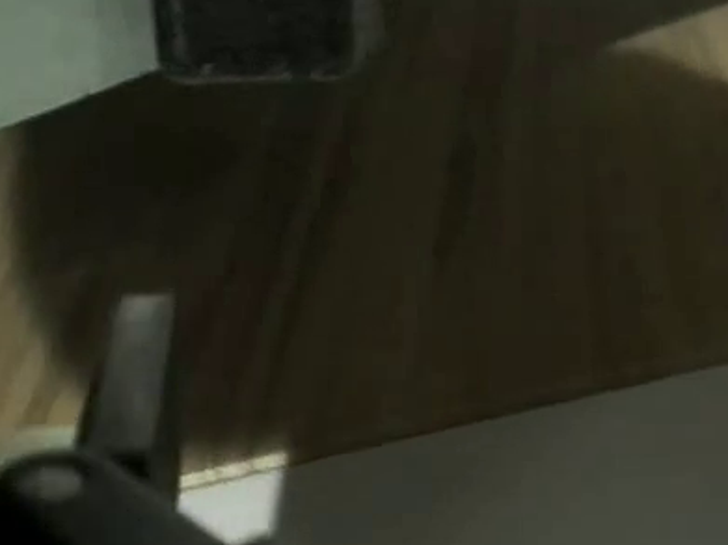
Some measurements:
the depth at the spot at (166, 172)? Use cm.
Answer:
78.8 cm
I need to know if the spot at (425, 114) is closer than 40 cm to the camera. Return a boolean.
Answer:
False
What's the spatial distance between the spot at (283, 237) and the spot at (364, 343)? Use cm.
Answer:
12.9 cm
